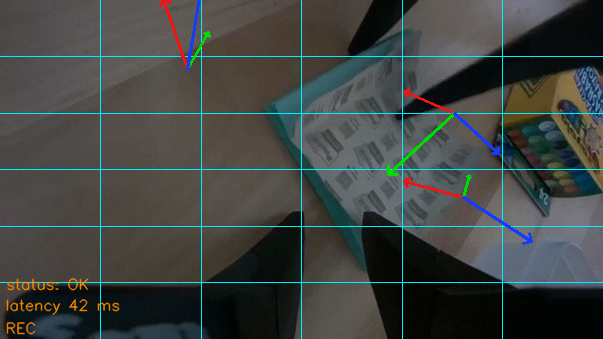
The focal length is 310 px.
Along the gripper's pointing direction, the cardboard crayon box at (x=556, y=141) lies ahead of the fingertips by 0.071 m.
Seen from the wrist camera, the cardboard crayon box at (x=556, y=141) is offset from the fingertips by 0.133 m right.
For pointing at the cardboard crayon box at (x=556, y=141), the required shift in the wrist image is up.
